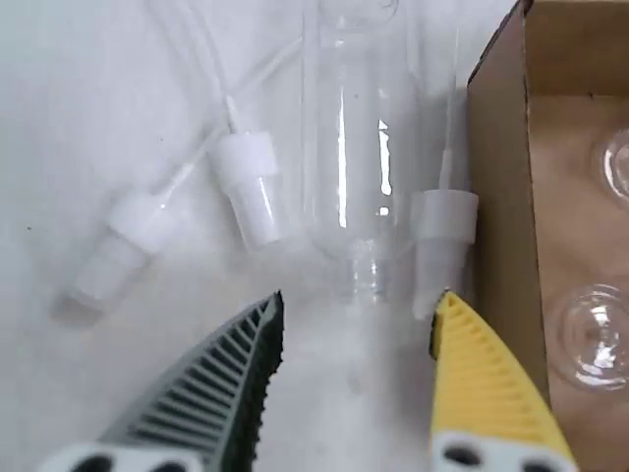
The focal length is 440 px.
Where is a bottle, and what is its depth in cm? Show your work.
Pixel: (361, 95)
Endpoints: (304, 147), (420, 147)
Span in pixels = 420 - 304 = 116 px
Real span: about 4.8 cm
Distance from the camera = focal length * real span / span in pixels = 440 * 4.8 / 116 = 18.2 cm
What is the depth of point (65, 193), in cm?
17.5
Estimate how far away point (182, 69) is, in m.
0.189
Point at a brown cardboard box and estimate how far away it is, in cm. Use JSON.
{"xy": [548, 84], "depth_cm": 17.8}
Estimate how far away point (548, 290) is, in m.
0.168
